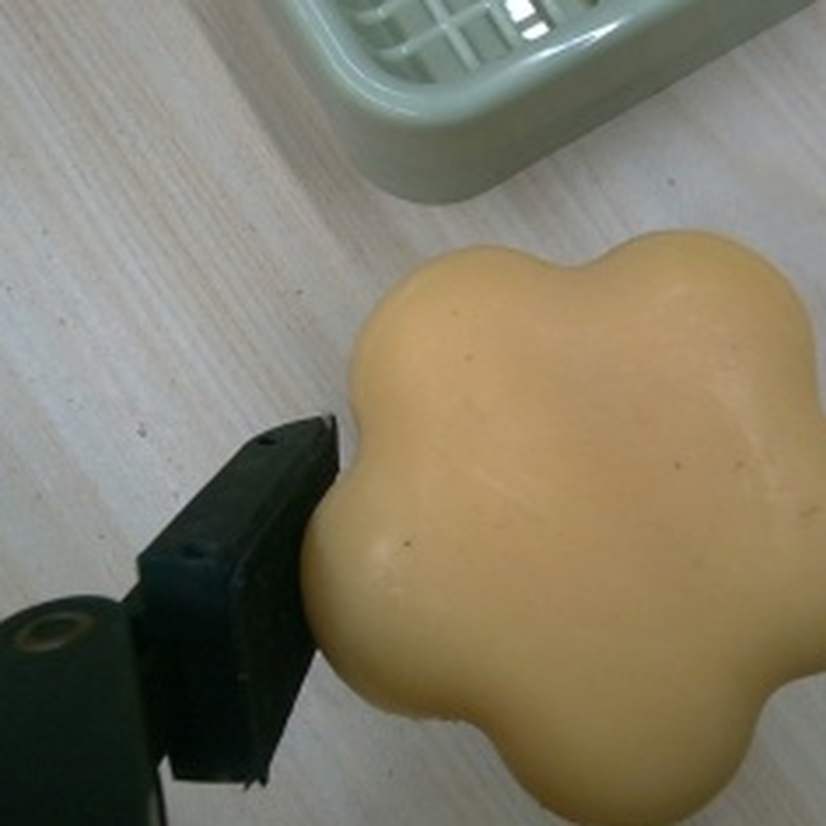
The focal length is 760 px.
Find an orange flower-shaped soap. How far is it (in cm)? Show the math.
Position in the image: (607, 537)
Opposite edges: (387, 706), (800, 302)
Apparent size = sqrt((800 - 387)^2 + (706 - 302)^2) = 578 px
True size ≈ 5.8 cm
Depth = focal length * true size / apparent size = 760 * 5.8 / 578 = 7.6 cm
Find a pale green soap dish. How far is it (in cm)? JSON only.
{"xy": [463, 82], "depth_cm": 13.0}
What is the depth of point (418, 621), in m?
0.07
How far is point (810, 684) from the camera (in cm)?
15.6
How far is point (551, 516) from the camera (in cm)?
7.2
